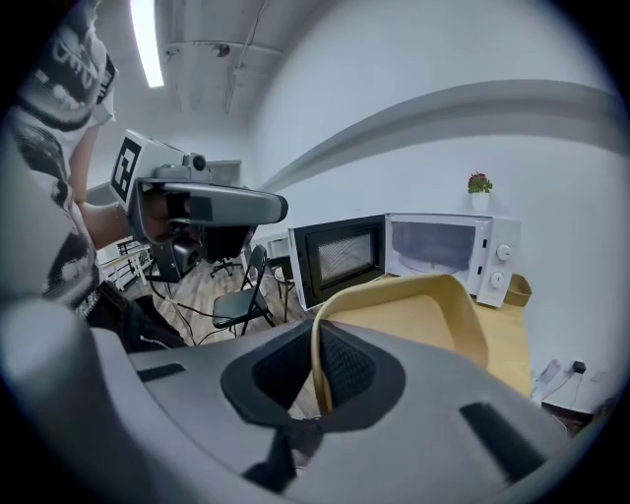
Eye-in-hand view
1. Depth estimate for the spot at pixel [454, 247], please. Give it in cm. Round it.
53 cm
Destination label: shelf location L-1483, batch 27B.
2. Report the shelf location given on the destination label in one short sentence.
The shelf location is L-1483.
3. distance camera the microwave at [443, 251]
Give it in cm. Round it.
57 cm
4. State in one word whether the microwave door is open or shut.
Open
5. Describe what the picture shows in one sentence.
A gripper holds a tan tray in front of an open white microwave with a potted plant on top, while a person on the left holds another grey device in a white-walled room.
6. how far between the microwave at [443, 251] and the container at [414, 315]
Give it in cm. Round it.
66 cm
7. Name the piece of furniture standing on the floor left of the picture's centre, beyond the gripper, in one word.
Chair
